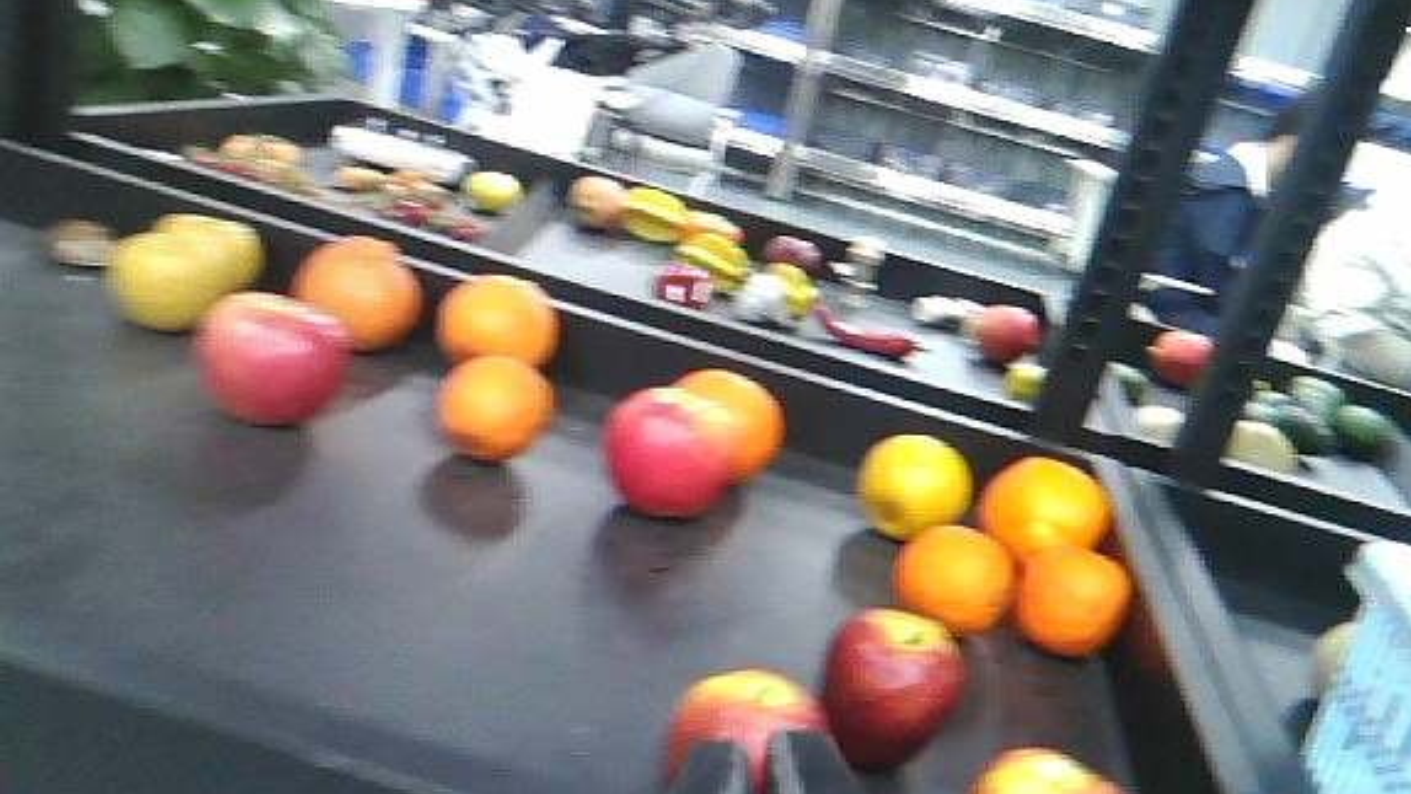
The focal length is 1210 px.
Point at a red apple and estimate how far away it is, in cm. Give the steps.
Position in the image: (271, 350)
Endpoints: (272, 293), (272, 424)
Size in the image = 424 - 293 = 131 px
True size ≈ 9.2 cm
Distance = focal length · true size / size in the image = 1210 · 9.2 / 131 = 85.0 cm
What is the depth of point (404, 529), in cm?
76.2
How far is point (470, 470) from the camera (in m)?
0.88
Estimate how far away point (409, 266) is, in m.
1.10
